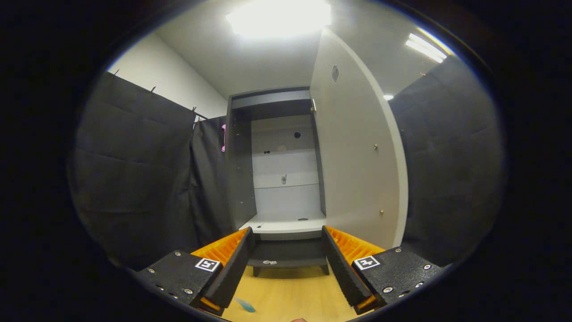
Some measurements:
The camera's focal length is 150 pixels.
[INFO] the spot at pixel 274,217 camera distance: 65.9 cm
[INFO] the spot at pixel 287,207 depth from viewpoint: 73.8 cm
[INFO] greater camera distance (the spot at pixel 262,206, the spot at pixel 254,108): the spot at pixel 262,206
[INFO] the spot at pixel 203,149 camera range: 117.0 cm
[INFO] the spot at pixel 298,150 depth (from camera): 78.6 cm
